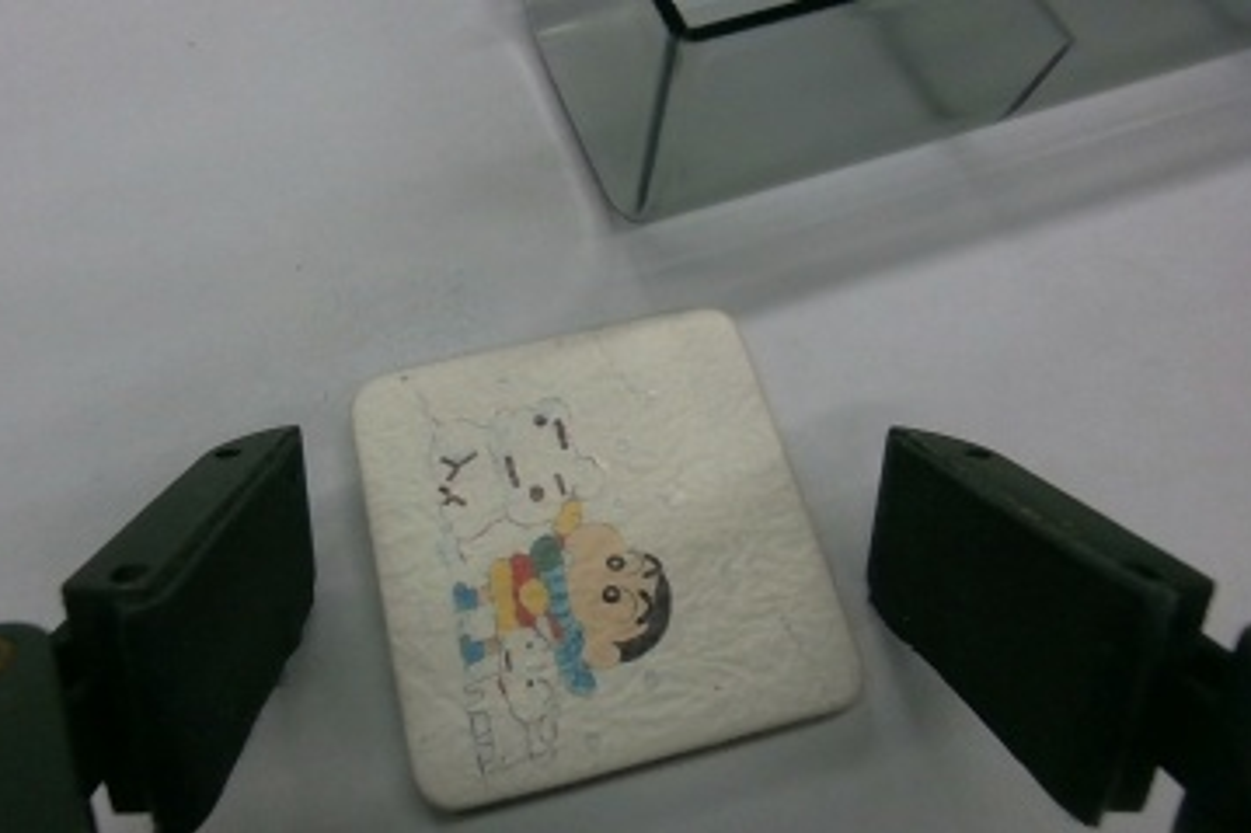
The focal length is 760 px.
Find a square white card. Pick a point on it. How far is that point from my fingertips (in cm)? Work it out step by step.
Where the fingertips would meet: at (602, 461), depth ≈ 11.2 cm
Square white card: at (611, 611), depth ≈ 9.8 cm
Ahead = object depth - fingertip depth = 9.8 - 11.2 = -1.4 cm
Right of the fingertips ≈ 0.0 cm
Down from the fingertips ≈ 1.9 cm
Distance = √(ahead² + right² + down²) = √((-1.4)² + 0.0² + 1.9²) = 2.4 cm
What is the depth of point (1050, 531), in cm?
6.5
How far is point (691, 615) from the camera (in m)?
0.098
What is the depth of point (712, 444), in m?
0.106
